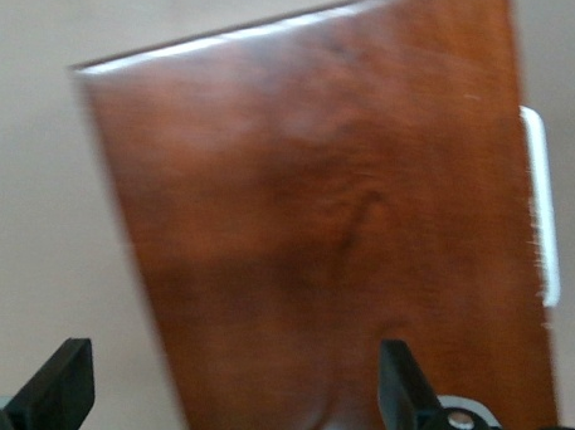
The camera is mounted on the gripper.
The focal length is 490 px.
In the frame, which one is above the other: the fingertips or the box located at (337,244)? The box located at (337,244).
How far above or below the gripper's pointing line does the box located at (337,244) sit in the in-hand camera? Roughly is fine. Up 7 millimeters.
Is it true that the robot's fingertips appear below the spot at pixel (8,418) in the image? No.
